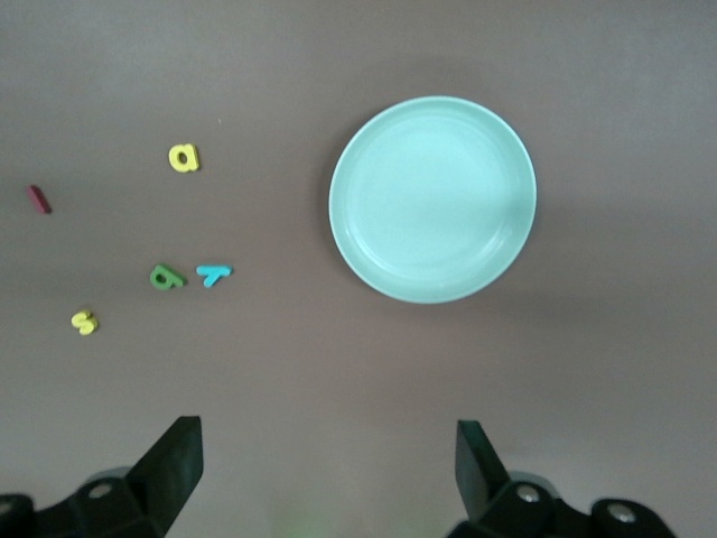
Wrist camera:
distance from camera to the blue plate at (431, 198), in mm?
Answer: About 433 mm.
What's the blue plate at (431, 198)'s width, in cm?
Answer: Looks like 19.6 cm.
